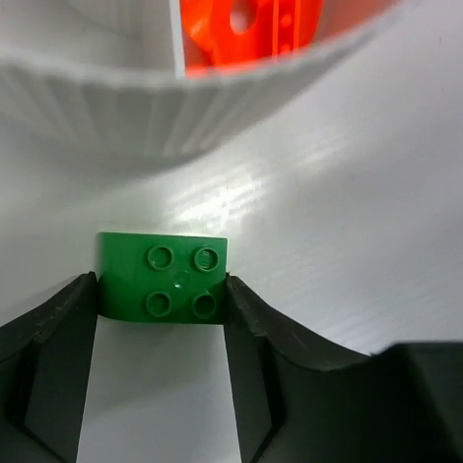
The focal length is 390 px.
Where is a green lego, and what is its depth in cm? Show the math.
Position in the image: (157, 278)
Opposite edges: (100, 276), (224, 281)
Size in the image = √((224 - 100)² + (281 - 276)²) = 124 px
Actual size ≈ 4.5 cm
Depth = focal length · actual size / size in the image = 390 · 4.5 / 124 = 14.2 cm
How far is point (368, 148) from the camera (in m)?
0.17
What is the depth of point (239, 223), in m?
0.16
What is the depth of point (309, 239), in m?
0.16
